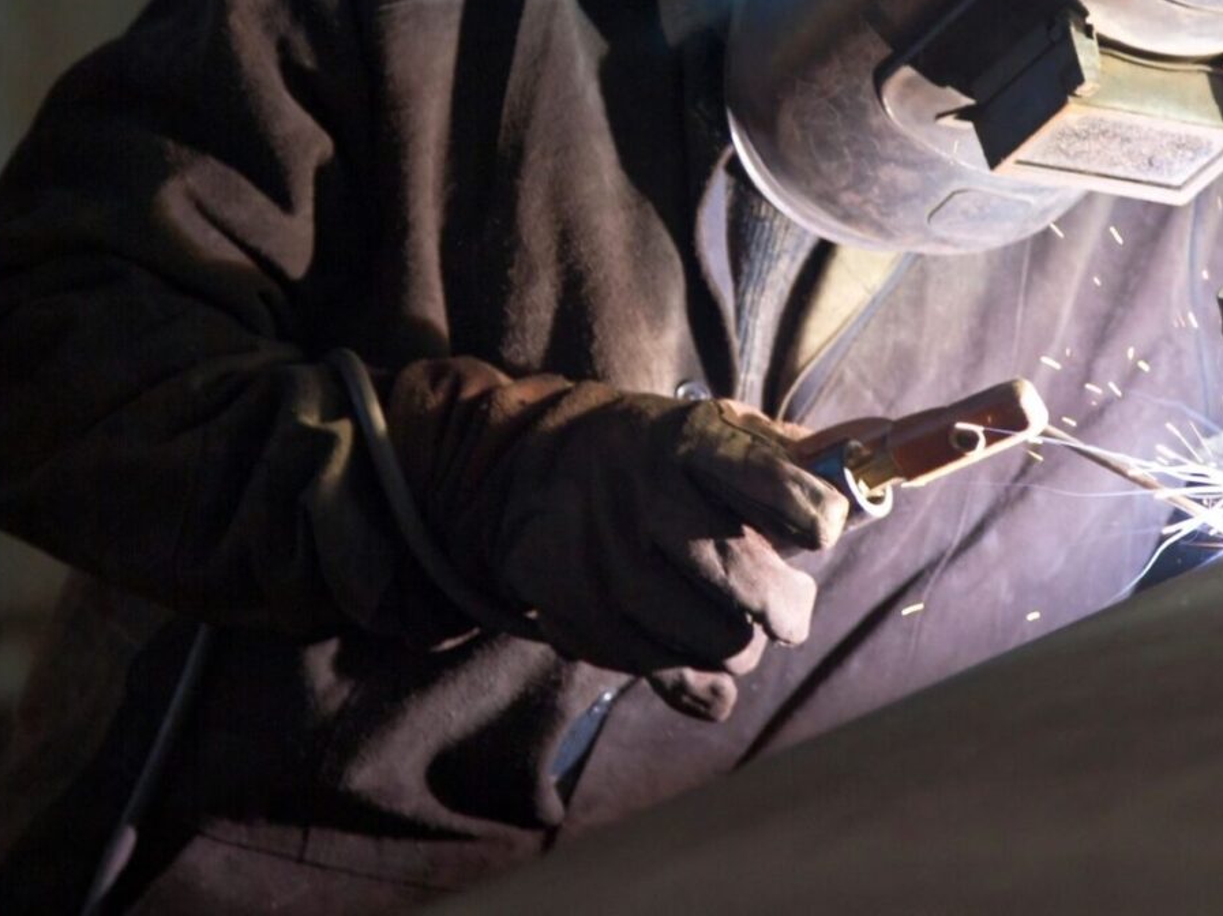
Q1. How far off is the leather welding glove at (627, 524) from whoever took this picture? (Unit: centimetres)
A1. 150

